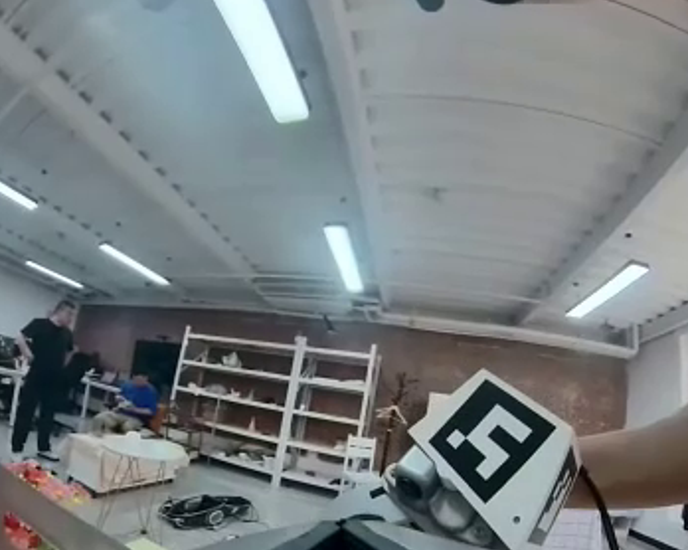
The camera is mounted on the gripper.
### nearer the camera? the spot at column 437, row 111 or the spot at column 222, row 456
The spot at column 437, row 111

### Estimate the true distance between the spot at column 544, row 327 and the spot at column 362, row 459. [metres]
3.33 m

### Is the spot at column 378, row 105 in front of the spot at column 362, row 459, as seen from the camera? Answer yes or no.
Yes

